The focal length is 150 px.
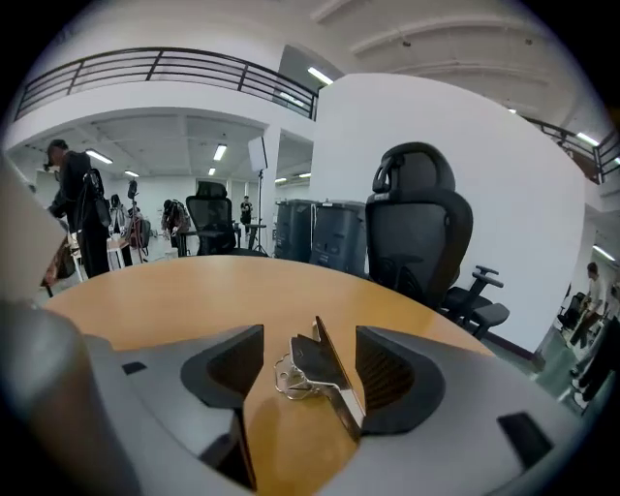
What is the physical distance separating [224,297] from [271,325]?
12.5 cm

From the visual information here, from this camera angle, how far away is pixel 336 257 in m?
1.591

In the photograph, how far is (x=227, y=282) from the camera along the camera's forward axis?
326 mm

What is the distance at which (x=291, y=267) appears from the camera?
475 millimetres

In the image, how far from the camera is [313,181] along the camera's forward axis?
2.788m

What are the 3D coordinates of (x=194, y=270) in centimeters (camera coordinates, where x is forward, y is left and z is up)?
(35.4, 32.2, -5.5)

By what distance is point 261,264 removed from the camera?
1.521ft

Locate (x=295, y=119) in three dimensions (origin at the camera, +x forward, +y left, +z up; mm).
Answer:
(2231, 232, 2489)

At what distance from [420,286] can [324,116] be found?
343.2 cm

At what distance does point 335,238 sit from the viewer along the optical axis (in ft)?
5.098

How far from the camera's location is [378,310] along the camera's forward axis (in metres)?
0.292

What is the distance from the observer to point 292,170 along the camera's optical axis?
475.2 cm

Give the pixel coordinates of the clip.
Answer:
(317, 370)

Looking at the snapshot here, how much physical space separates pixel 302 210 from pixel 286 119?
1840mm

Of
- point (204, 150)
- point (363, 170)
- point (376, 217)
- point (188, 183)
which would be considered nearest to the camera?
point (376, 217)

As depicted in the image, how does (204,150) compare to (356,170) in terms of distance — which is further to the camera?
(204,150)

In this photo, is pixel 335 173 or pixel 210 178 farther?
pixel 210 178

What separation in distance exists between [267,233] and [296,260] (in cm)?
76.2
